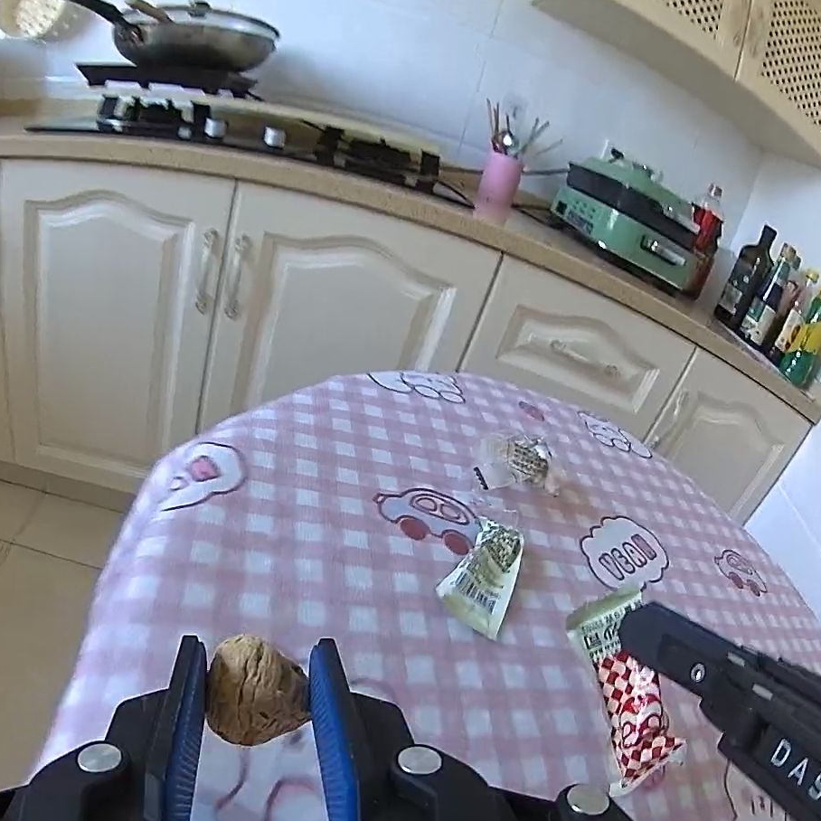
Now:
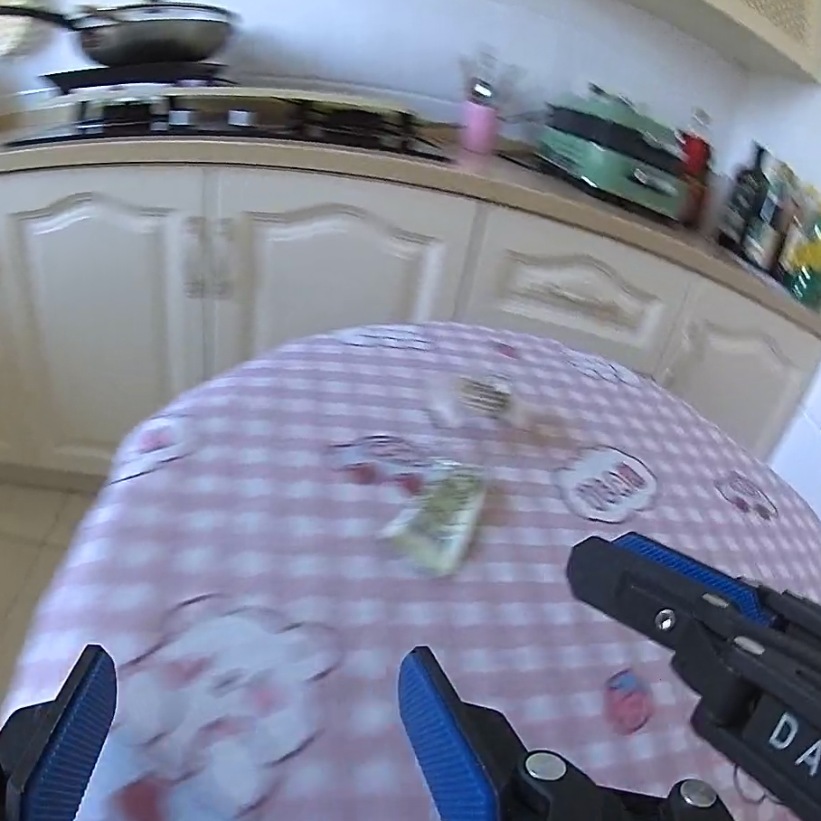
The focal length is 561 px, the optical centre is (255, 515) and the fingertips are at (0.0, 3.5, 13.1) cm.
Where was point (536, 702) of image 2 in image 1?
[571, 761]
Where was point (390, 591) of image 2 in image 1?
[440, 650]
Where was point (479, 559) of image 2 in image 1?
[520, 622]
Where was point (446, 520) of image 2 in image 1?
[493, 582]
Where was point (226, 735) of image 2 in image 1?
[303, 792]
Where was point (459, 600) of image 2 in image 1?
[505, 662]
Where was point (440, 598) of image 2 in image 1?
[487, 659]
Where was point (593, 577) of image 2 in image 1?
[641, 638]
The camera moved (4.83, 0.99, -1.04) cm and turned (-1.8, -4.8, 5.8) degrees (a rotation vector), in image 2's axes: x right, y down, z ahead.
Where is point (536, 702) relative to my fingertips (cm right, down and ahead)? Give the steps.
Match in image 1: (571, 761)
Lens distortion: too large to triangulate
Depth by eye ≈ 19.7 cm
Right of the camera ≈ 11.3 cm
Down from the camera ≈ 7.5 cm
Offset = (right, down, depth) - fingertips = (11.3, 7.5, 19.7) - (0.0, 3.5, 13.1) = (11.3, 4.0, 6.6) cm
Between the fingers? no
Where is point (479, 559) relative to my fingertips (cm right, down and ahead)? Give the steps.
Match in image 1: (520, 622)
Lens distortion: too large to triangulate
Depth by eye ≈ 25.0 cm
Right of the camera ≈ 10.6 cm
Down from the camera ≈ 2.1 cm
Offset = (right, down, depth) - fingertips = (10.6, 2.1, 25.0) - (0.0, 3.5, 13.1) = (10.6, -1.4, 11.9) cm
Between the fingers? no
